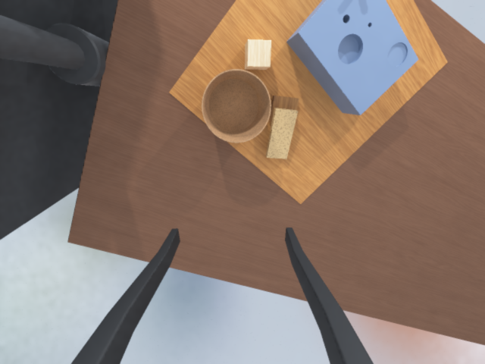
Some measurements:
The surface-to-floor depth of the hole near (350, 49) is 12 millimetres.
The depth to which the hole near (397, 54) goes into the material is 3 millimetres.
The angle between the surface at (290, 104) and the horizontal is 0°.
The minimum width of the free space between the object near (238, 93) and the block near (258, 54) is 14 millimetres.
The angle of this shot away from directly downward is 23°.
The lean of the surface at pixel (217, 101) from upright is 90°.
